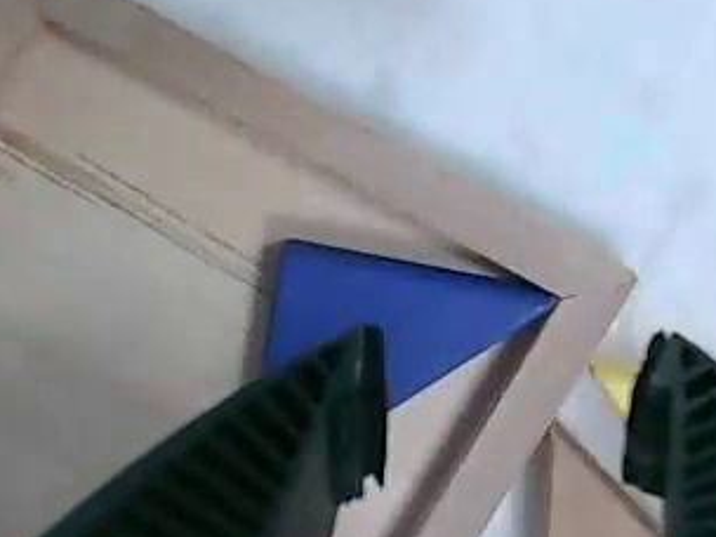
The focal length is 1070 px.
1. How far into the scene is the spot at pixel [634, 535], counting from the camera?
~20.1 cm
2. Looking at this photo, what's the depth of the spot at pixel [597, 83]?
~18.8 cm
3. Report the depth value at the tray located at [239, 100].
~19.5 cm
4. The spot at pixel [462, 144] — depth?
~19.7 cm
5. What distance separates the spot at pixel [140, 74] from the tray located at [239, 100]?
~1.9 cm
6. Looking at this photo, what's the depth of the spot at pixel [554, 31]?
~18.7 cm
